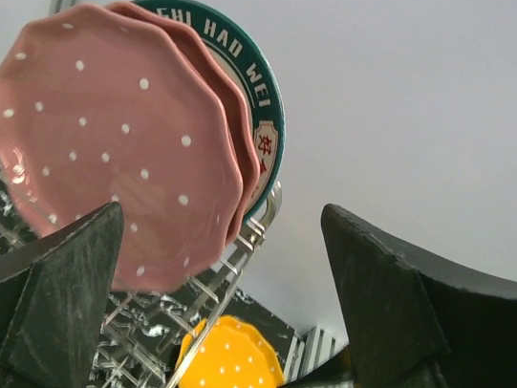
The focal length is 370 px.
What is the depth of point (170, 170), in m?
0.242
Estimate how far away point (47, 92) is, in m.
0.257
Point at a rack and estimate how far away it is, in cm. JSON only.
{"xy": [125, 364], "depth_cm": 54.9}
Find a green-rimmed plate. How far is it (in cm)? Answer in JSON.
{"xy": [233, 49], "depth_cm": 27.1}
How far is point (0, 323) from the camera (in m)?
0.069
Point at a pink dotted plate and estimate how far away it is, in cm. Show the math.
Pixel: (106, 118)
Endpoints: (20, 33), (208, 266)
Span in the image = √((208 - 20)² + (266 - 33)²) = 299 px
Real span ≈ 19.3 cm
Distance = focal length × real span / span in the image = 370 × 19.3 / 299 = 23.9 cm
